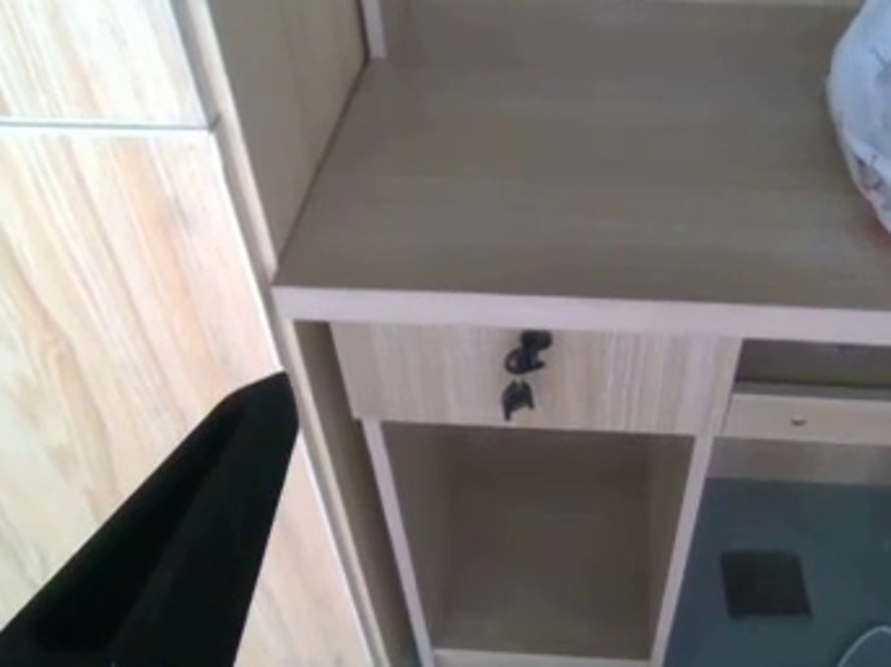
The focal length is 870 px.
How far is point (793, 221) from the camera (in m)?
0.599
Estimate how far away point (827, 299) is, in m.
0.547
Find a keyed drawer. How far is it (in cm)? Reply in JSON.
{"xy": [427, 375], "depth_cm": 61.1}
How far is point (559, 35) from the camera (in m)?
0.761
